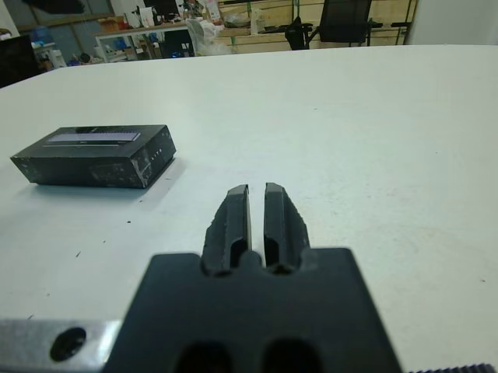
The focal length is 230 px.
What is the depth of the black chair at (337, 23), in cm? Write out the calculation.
Actual size: about 70.2 cm
Edges: (289, 26), (374, 21)
Apparent size = sqrt((374 - 289)^2 + (26 - 21)^2) = 85 px
Distance = focal length * actual size / apparent size = 230 * 70.2 / 85 = 190.0 cm
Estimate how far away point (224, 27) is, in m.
2.68
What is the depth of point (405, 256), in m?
0.11
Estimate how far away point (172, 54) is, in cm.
342.0
